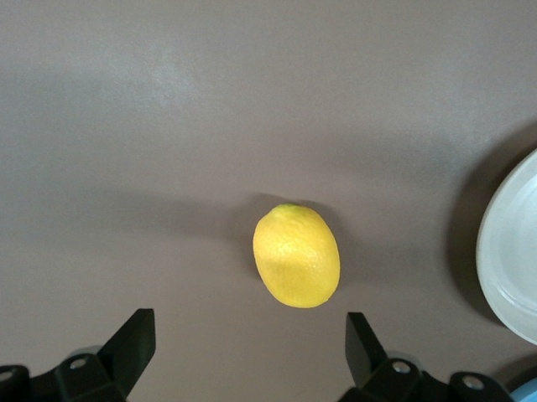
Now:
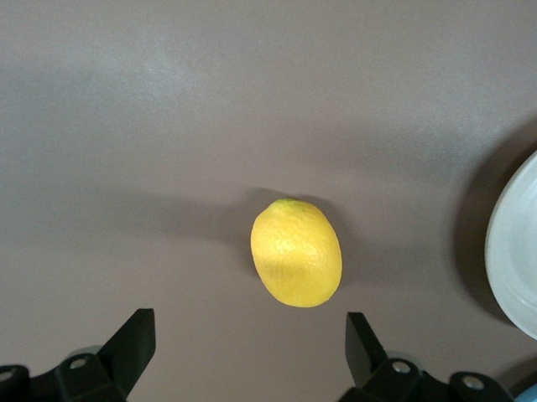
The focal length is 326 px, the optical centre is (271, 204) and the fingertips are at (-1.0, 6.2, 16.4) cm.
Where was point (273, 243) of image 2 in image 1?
[274, 246]
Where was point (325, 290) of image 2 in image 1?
[324, 291]
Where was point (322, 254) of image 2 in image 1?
[321, 256]
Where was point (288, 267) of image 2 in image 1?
[289, 269]
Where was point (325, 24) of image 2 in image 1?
[324, 39]
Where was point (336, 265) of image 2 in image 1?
[334, 268]
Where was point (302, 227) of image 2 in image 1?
[302, 231]
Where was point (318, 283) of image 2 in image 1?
[317, 284]
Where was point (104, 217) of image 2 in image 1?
[109, 219]
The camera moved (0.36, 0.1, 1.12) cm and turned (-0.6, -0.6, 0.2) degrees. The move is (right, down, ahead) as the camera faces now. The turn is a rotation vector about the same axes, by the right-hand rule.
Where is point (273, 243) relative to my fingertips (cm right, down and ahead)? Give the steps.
In image 1: (274, 246)
Lens distortion: small
Corrected for the turn = (274, 246) rotated by (0.6, 0.6, -0.2) degrees = (278, 243)
Shift in x = 278 - 273 = 5 px, too small to triangulate
Depth ≈ 21.5 cm
Right of the camera = (x - centre x) * depth / focal length = (273 - 271) * 21.5 / 326 = 0.1 cm
Down from the camera = (y - centre y) * depth / focal length = (243 - 204) * 21.5 / 326 = 2.6 cm
From the fingertips = (right, down, depth) - fingertips = (0.1, 2.6, 21.5) - (-1.0, 6.2, 16.4) = (1.1, -3.6, 5.1) cm
Is that point where the fingertips would close? no
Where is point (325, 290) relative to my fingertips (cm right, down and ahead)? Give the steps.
In image 1: (324, 291)
Lens distortion: small
Corrected for the turn = (324, 291) rotated by (0.6, 0.6, -0.2) degrees = (328, 287)
Shift in x = 328 - 325 = 3 px, too small to triangulate
Depth ≈ 22.5 cm
Right of the camera = (x - centre x) * depth / focal length = (325 - 271) * 22.5 / 326 = 3.7 cm
Down from the camera = (y - centre y) * depth / focal length = (290 - 204) * 22.5 / 326 = 5.9 cm
From the fingertips = (right, down, depth) - fingertips = (3.7, 5.9, 22.5) - (-1.0, 6.2, 16.4) = (4.7, -0.3, 6.1) cm
Is that point where the fingertips would close? no
